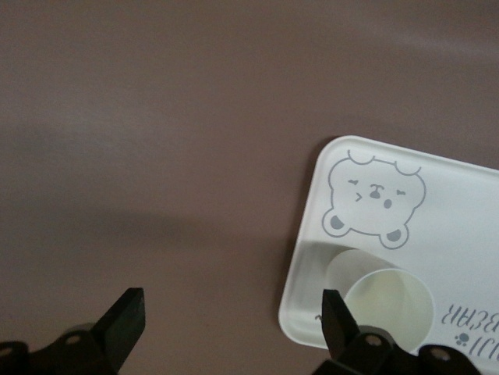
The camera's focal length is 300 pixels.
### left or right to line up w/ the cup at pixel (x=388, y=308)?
Right.

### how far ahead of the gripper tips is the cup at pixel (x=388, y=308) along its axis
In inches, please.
About 4.7 inches.

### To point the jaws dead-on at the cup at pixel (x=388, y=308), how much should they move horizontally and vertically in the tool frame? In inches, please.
Right 5.6 inches, down 2.4 inches.

